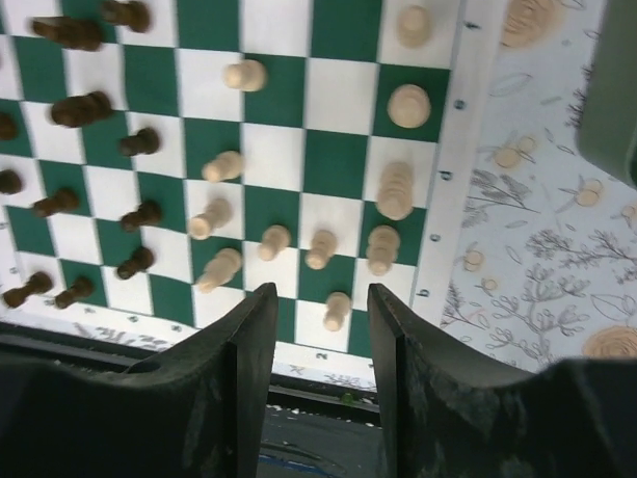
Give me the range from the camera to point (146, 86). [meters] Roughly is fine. approx. 0.24 m
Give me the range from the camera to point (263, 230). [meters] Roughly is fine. approx. 0.26 m
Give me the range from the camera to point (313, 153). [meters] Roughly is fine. approx. 0.23 m
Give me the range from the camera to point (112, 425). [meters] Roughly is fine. approx. 0.05 m
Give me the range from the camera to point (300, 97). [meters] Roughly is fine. approx. 0.22 m
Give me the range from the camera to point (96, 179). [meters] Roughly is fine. approx. 0.27 m
